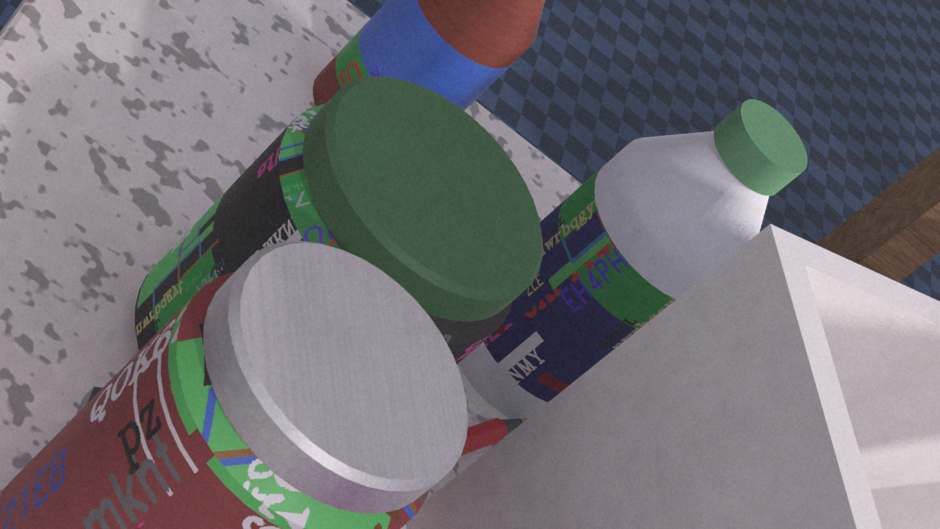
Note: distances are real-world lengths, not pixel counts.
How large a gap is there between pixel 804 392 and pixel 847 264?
6.1cm

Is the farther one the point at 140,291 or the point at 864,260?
the point at 864,260

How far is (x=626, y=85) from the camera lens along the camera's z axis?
2.852m

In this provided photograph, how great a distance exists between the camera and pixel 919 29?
144.62 inches

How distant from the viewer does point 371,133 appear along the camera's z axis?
0.572 metres

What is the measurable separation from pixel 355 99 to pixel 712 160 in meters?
0.138

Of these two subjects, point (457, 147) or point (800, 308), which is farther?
point (457, 147)

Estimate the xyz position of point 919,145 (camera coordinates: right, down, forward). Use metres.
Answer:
(0.762, -0.202, 3.382)

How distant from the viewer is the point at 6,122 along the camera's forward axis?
63.6 centimetres

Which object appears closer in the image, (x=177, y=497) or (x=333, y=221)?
(x=177, y=497)

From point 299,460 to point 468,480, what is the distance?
6.82 inches

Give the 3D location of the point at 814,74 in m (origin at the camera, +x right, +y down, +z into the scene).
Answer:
(0.566, -0.312, 3.276)

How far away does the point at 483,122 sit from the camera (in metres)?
0.813

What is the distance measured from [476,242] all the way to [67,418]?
0.130m

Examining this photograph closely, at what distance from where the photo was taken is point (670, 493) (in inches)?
21.66

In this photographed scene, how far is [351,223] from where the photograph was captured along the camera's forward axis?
1.807 ft

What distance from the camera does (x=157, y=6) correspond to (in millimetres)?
720
